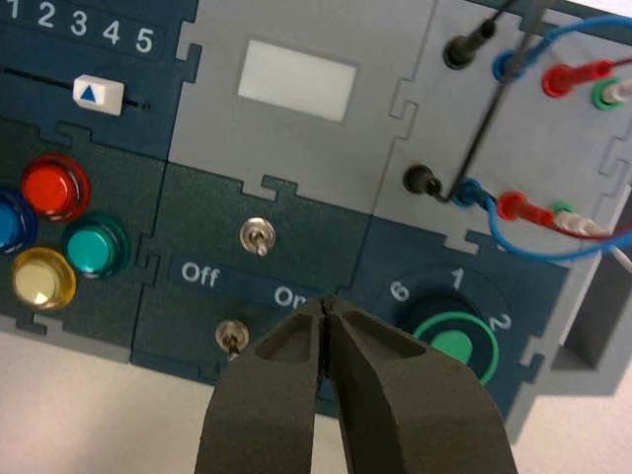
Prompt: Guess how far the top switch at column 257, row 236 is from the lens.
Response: 20.2 centimeters

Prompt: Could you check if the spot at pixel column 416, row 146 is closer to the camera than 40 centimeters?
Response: yes

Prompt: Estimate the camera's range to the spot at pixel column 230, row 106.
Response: 19.0 centimeters

